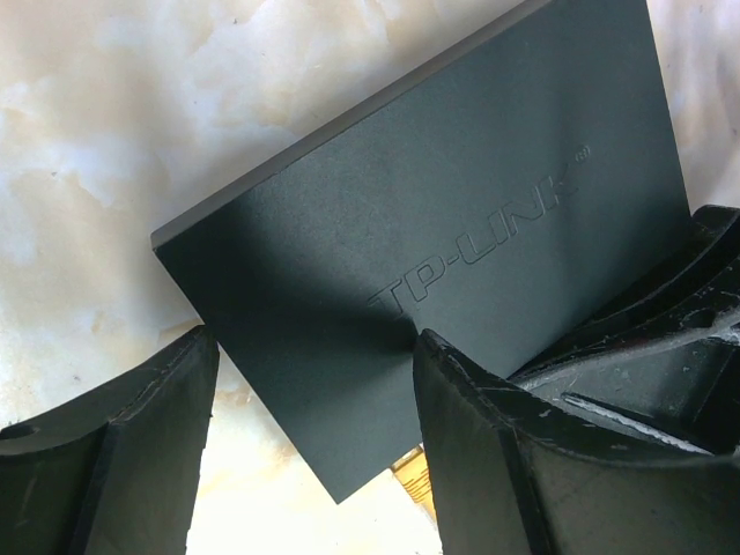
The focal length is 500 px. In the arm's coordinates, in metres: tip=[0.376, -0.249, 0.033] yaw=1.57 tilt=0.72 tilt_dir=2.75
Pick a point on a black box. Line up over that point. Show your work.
Black box: pixel (471, 208)
Where the gripper would land: (311, 342)
Error right in the picture ≈ 0.046 m
Error up in the picture ≈ 0.039 m
Picture right, in the arm's axes = (cos(yaw), sin(yaw)) = (cos(1.57), sin(1.57)) = (0.001, 1.000)
Picture up, in the arm's axes = (-sin(yaw), cos(yaw)) = (-1.000, 0.001)
Move = error right × picture right + error up × picture up = 0.046 × (0.001, 1.000) + 0.039 × (-1.000, 0.001) = (-0.039, 0.046) m
Target = tip + move = (0.376, -0.249) + (-0.039, 0.046) = (0.337, -0.203) m
Length of the move = √((-0.039)² + 0.046²) = 0.060 m
Already lined up (within 0.02 m)? 0.060 ≥ 0.02, so no
